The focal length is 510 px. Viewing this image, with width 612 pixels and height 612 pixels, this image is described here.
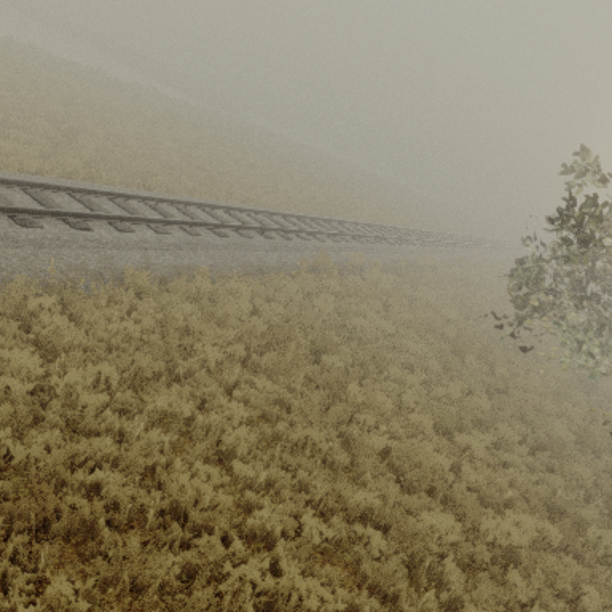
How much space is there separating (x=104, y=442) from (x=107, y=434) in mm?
738

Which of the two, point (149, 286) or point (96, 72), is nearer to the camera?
point (149, 286)

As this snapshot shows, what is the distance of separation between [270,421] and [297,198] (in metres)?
20.2

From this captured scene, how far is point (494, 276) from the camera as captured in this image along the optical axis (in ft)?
104

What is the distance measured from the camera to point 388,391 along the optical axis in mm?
11457

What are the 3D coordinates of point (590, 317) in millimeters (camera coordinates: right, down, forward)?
(7154, 301, 12005)

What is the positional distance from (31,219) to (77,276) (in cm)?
185

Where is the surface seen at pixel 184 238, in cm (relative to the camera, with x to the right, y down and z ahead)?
(-310, -175, 1396)

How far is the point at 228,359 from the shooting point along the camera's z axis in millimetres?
10341

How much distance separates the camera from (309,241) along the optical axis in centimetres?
1905

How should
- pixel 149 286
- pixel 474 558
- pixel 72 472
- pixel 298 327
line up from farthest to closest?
pixel 298 327
pixel 149 286
pixel 474 558
pixel 72 472

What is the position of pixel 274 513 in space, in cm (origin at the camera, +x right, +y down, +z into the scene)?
(-38, 274, 668)

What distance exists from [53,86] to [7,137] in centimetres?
1220

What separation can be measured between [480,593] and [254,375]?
18.6 ft

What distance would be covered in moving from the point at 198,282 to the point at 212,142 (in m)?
22.3

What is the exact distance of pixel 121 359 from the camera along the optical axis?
845cm

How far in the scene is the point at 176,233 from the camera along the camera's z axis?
552 inches

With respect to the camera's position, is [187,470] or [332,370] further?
[332,370]

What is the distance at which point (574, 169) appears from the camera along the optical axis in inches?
373

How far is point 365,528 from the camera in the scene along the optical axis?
24.8 ft

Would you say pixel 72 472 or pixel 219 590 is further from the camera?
pixel 72 472

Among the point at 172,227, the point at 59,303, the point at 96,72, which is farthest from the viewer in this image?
the point at 96,72
